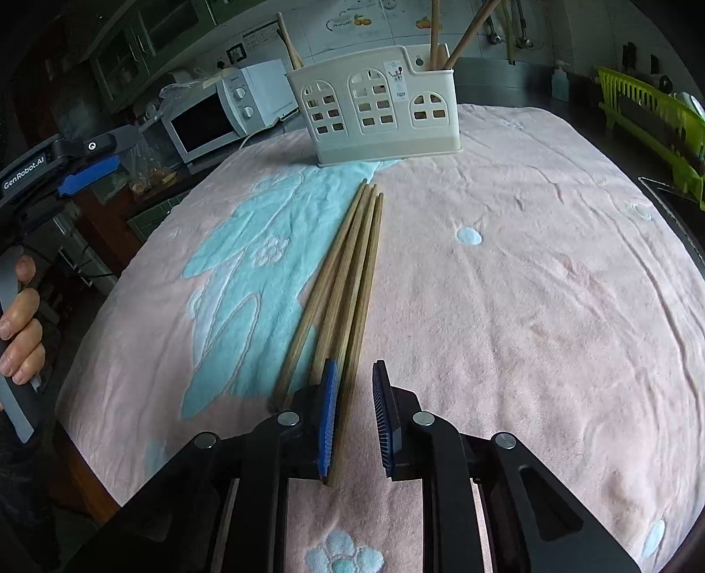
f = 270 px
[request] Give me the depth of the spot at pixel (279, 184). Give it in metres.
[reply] Around 0.347m
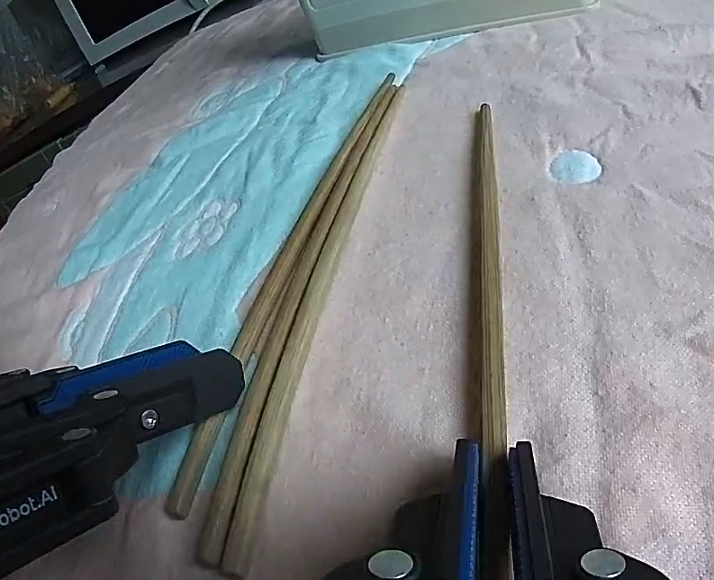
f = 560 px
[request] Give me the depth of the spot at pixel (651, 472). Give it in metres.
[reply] Around 0.107m
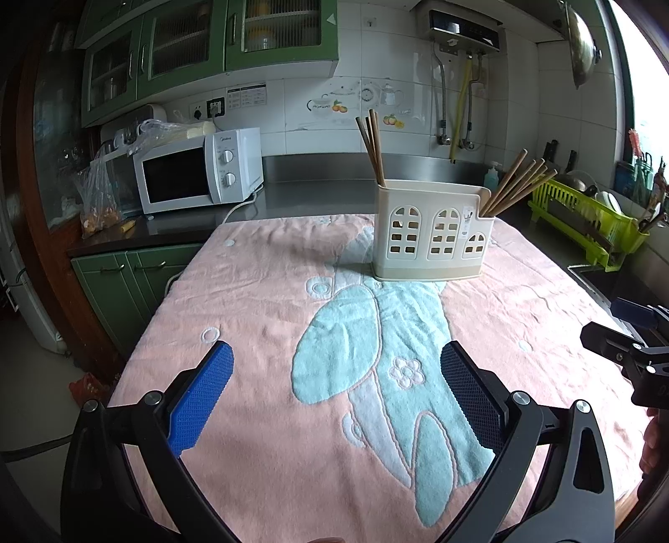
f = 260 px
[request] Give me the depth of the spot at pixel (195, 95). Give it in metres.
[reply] Around 0.834m
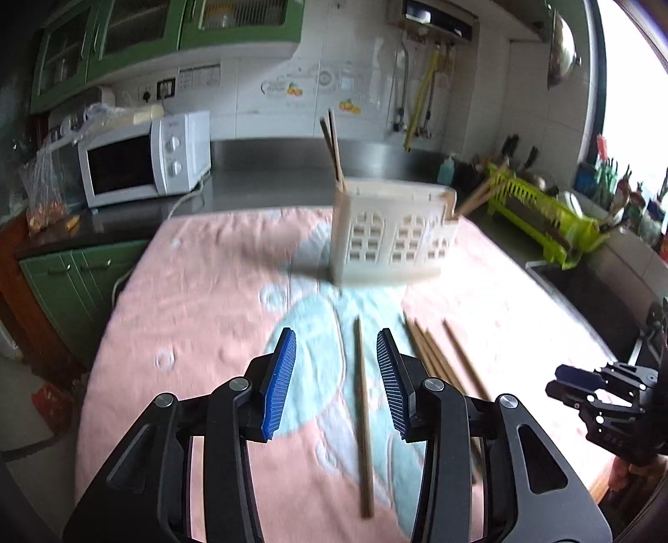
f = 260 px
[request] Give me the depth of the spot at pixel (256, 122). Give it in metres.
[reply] Around 0.896m
